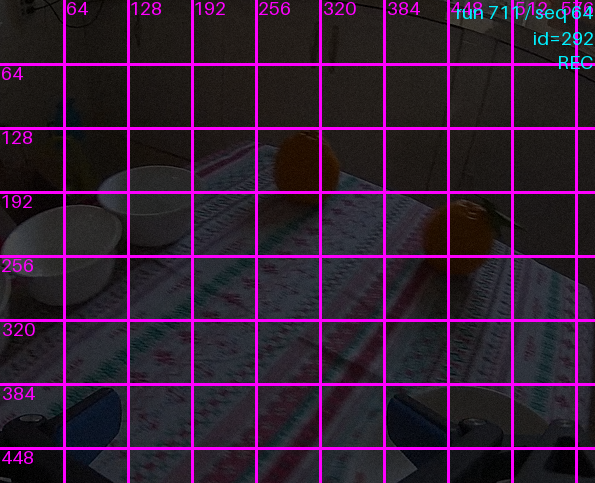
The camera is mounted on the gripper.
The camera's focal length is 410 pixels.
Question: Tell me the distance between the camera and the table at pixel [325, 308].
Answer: It's roughly 36.7 centimeters from the lens.

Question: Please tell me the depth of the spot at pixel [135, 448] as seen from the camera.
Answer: Close to 23.3 centimeters.

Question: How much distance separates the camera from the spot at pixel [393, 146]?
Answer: That's 112.8 centimeters.

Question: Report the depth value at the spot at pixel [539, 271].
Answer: Looks like 46.7 centimeters.

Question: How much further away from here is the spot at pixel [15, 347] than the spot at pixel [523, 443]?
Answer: Looks like 20.1 centimeters.

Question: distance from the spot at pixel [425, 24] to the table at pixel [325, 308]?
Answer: It comes to 87.4 centimeters.

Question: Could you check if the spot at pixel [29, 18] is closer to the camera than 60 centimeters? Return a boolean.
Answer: false

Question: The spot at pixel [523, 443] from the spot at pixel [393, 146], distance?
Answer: They're about 111.7 centimeters apart.

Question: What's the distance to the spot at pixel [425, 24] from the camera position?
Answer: 90.9 centimeters from the camera.

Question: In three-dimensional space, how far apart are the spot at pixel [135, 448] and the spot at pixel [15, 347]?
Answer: About 14.8 centimeters apart.

